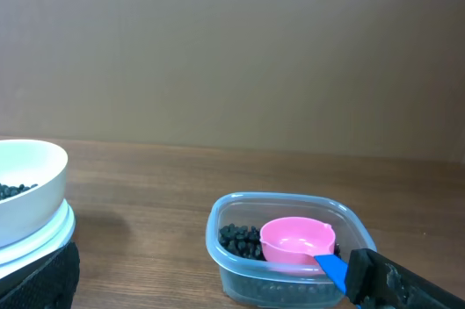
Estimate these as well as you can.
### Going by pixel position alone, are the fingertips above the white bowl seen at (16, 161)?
no

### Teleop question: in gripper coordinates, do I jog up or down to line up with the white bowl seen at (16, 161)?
down

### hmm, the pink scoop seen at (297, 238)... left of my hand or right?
right

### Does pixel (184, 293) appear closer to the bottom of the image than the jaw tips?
yes

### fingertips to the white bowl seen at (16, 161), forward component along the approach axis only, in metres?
0.266 metres

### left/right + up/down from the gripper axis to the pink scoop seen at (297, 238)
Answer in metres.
right 0.086 metres / down 0.139 metres

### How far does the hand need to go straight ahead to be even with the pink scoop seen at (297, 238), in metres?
0.176 metres

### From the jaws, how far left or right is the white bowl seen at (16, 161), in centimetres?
left 27.0 centimetres

